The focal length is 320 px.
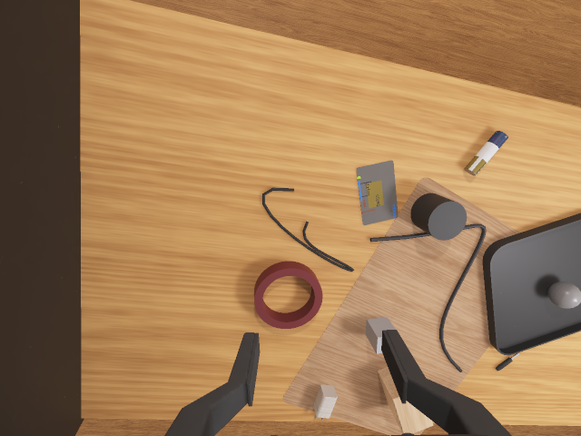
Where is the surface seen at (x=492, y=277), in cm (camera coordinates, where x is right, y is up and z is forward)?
(31.9, -9.4, 50.7)

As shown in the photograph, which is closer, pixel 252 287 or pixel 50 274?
pixel 50 274

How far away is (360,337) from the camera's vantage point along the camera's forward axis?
20.78 inches

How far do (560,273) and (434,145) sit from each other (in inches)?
13.18

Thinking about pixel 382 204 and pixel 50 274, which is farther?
pixel 382 204

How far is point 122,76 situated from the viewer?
37.0 centimetres

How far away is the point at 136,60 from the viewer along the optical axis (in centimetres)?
36.7

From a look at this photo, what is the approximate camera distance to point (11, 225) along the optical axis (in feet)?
0.928

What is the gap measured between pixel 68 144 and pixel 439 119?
0.462 meters

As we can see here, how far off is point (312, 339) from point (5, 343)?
14.96 inches

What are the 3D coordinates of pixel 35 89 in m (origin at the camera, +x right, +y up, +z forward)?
(-0.232, 0.117, 0.291)

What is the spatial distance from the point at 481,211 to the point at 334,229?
230mm

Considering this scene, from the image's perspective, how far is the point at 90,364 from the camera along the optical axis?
1.562 ft

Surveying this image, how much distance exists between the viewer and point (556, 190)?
0.495 metres

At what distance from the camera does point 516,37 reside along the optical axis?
3.766ft

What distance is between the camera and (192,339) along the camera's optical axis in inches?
19.15

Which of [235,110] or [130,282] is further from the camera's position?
[130,282]
